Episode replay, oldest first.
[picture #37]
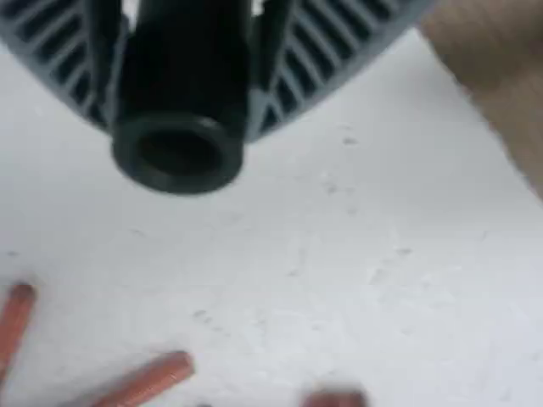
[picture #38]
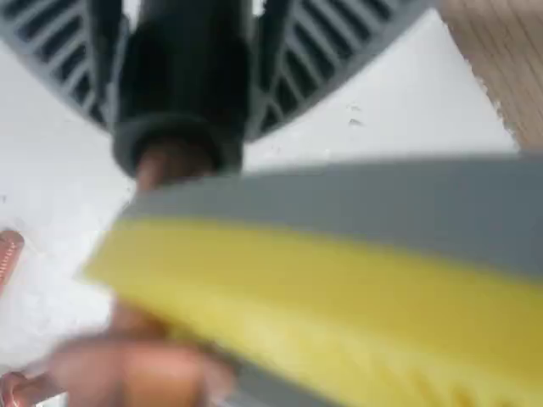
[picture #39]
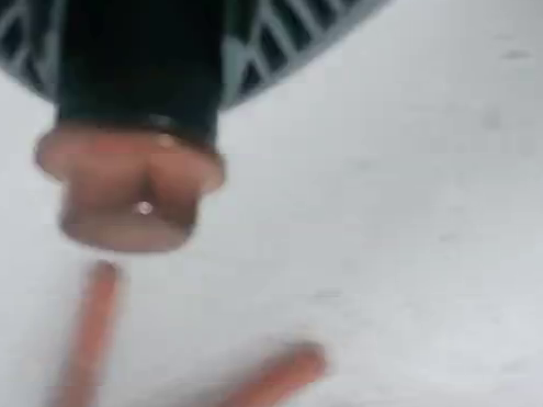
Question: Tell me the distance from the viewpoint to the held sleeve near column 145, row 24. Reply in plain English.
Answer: Approximately 0.093m.

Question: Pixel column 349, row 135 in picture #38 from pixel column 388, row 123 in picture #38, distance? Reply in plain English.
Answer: The distance is about 0.033m.

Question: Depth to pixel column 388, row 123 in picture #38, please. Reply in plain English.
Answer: Pixel column 388, row 123 in picture #38 sits about 0.319m away.

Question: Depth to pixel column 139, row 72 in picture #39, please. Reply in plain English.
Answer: Around 0.090m.

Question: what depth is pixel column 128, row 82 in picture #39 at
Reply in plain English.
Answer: About 0.090m from the camera.

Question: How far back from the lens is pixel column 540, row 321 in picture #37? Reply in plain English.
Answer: About 0.207m.

